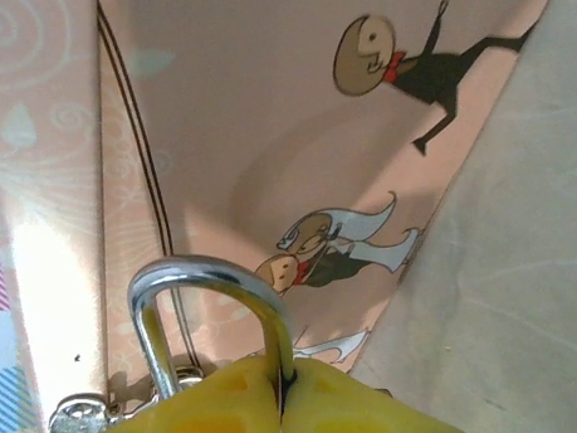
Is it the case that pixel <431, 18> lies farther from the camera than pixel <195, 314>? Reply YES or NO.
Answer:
NO
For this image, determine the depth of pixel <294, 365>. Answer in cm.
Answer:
9cm from the camera.
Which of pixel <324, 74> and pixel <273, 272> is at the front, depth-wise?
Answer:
Pixel <324, 74>, by the look of it.
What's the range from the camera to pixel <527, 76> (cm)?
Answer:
Its depth is about 9cm.
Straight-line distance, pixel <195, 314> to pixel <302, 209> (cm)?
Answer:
approx 3cm
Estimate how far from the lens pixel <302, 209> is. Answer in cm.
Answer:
About 9cm.
